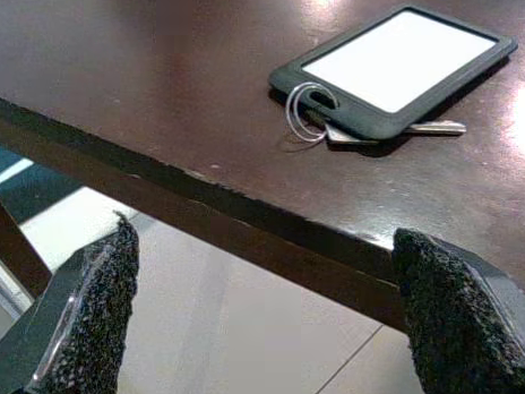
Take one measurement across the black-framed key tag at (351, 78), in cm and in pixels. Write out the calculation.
Real span ≈ 9.2 cm
Endpoints: (273, 88), (497, 62)
Span in pixels = √((497 − 273)² + (88 − 62)²) = 226 px
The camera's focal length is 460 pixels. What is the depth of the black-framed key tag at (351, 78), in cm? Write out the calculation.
Depth = focal length × real span ÷ span in pixels = 460 × 9.2 ÷ 226 = 18.7 cm
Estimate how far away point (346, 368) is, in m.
0.804
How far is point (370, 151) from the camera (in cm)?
16.2
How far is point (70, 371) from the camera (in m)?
0.070
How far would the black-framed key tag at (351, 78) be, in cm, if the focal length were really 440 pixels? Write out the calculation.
Depth = focal length × real span ÷ span in pixels = 440 × 9.2 ÷ 226 = 17.9 cm
